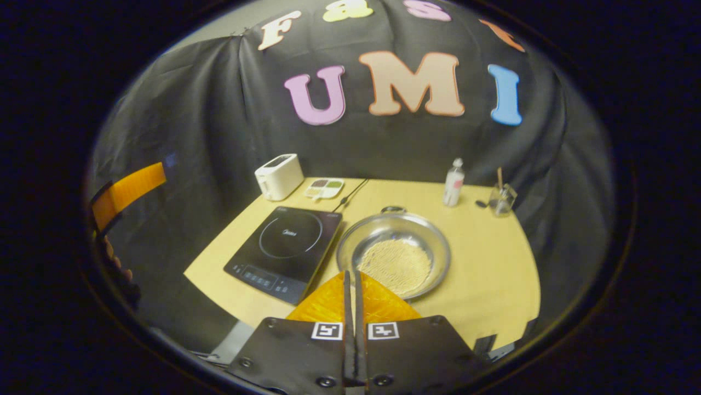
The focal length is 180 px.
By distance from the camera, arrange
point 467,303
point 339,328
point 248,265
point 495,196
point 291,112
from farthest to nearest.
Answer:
1. point 291,112
2. point 495,196
3. point 248,265
4. point 467,303
5. point 339,328

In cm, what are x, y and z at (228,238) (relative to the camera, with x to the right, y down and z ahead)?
(-44.2, 15.1, 50.3)

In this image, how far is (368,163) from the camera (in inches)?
29.47

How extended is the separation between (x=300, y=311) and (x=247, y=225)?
0.606 meters

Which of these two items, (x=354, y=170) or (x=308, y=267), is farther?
(x=354, y=170)

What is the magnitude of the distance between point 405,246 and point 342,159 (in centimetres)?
50.8

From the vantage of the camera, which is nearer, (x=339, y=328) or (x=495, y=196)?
(x=339, y=328)

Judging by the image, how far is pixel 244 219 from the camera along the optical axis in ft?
1.981

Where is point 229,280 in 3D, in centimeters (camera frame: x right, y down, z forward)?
(-33.4, 24.3, 35.0)

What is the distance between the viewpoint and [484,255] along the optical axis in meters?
0.370

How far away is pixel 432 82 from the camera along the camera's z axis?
448 mm

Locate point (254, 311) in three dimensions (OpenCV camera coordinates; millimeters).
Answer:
(-221, 283, 280)

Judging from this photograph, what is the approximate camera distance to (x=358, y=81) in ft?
1.714

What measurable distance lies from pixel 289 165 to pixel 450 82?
77.7 cm

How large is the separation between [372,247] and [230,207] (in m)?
0.954

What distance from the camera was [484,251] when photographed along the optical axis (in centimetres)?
38.1

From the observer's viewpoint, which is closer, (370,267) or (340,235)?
(370,267)

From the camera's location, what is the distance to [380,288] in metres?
0.109

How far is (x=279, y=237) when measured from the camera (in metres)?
0.440

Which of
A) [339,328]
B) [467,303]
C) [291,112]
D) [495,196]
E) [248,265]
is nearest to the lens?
[339,328]

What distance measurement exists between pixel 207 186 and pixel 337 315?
3.408 feet

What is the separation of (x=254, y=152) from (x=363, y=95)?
615 millimetres

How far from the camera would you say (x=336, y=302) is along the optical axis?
9.2 cm
